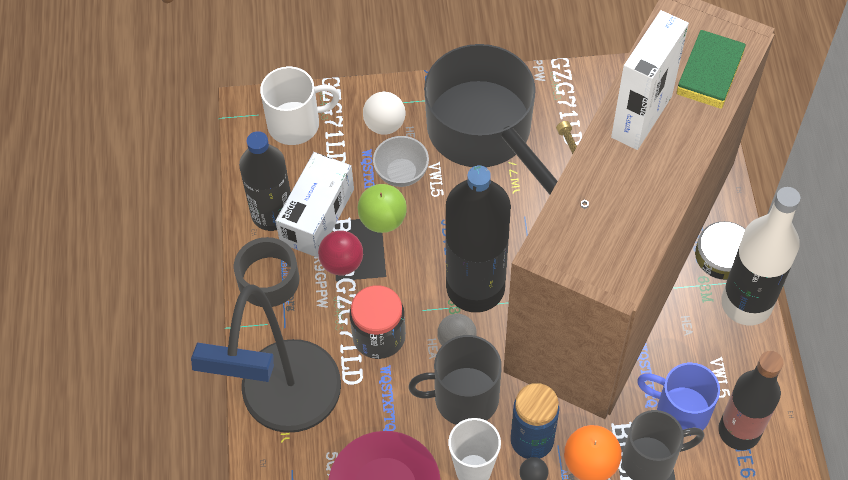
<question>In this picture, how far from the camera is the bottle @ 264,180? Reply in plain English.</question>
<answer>The z-distance from the camera to the bottle @ 264,180 is 2.09 m.</answer>
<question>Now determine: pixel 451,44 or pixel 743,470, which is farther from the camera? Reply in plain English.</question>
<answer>Comparing how far pixel 451,44 and pixel 743,470 are from the camera, the farther is pixel 451,44.</answer>
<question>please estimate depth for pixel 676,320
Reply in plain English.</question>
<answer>The distance between the camera and pixel 676,320 comes out to 2.13 m.</answer>
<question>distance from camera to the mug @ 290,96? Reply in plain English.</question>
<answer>Along the camera's viewing axis, the mug @ 290,96 is 2.31 m out.</answer>
